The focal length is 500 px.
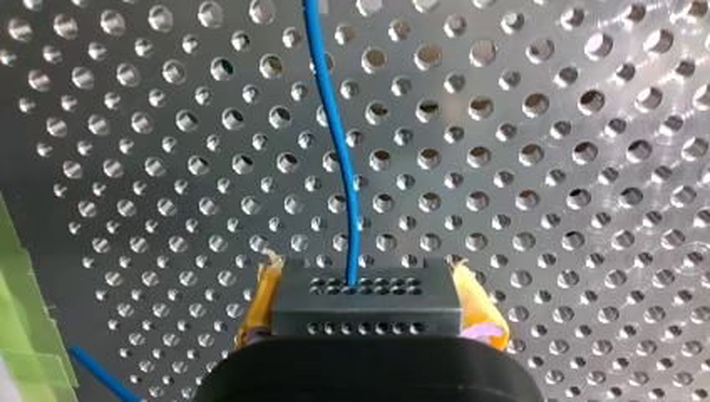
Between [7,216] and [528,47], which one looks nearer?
[528,47]

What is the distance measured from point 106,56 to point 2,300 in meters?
0.161

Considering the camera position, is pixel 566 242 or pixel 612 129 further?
pixel 566 242

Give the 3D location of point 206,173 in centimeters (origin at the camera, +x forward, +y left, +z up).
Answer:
(22.3, 6.6, 1.8)

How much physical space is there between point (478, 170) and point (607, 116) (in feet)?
0.168

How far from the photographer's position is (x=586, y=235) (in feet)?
0.712

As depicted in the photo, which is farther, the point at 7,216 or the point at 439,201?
the point at 7,216

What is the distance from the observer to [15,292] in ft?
0.888

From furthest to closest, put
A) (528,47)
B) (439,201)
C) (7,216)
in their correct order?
1. (7,216)
2. (439,201)
3. (528,47)

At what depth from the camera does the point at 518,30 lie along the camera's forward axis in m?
0.181

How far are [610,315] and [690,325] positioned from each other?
3.5 cm

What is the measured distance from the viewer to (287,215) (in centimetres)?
22.9

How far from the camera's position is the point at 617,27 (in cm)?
17.7

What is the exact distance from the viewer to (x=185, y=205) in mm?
232

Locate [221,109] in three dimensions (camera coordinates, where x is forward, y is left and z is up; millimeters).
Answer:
(208, 56, 43)

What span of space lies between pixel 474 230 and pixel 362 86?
80 mm

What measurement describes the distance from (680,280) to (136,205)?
0.248 metres

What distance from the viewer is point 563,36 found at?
0.592 feet

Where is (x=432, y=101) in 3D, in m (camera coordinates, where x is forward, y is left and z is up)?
(0.198, -0.030, 0.045)

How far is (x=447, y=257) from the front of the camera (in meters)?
0.232

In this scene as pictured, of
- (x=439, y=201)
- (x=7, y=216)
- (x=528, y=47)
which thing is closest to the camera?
(x=528, y=47)

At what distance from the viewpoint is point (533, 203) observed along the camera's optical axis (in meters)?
0.214

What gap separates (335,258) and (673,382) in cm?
17.9
